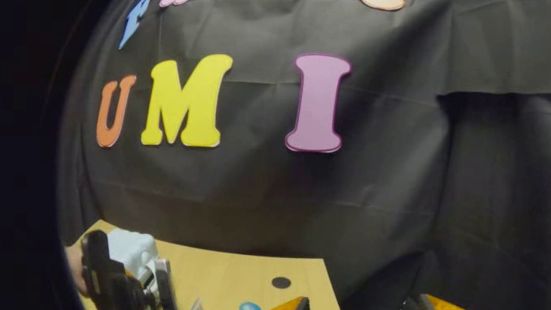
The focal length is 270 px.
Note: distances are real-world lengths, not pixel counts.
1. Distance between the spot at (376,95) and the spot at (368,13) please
0.325 metres.
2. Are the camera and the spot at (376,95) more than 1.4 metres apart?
No.
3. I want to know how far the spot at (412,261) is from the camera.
0.748 metres.
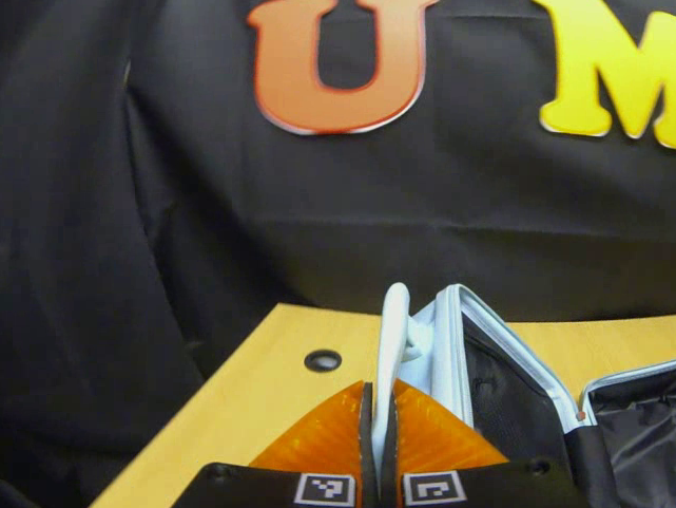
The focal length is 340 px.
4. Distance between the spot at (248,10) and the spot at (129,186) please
0.392 metres.
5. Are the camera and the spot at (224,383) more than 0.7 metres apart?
No.
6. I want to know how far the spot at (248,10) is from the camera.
0.408 metres.
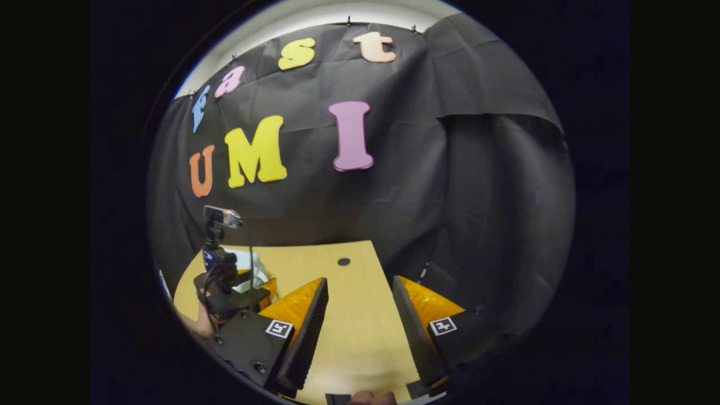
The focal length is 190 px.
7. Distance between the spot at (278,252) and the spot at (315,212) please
0.278 metres.
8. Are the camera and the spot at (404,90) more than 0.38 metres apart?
Yes.
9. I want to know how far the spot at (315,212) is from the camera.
0.779 metres.
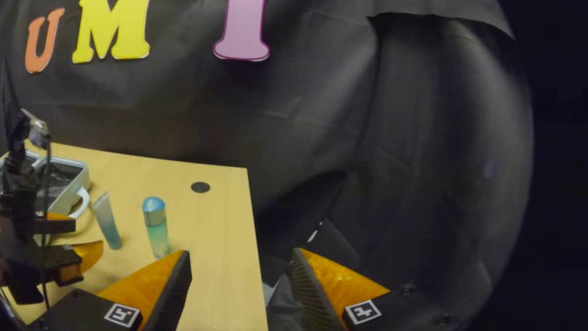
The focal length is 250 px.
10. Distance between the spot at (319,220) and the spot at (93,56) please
1.084 metres.
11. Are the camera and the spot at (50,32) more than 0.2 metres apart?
Yes.
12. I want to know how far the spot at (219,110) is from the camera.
0.712 metres.
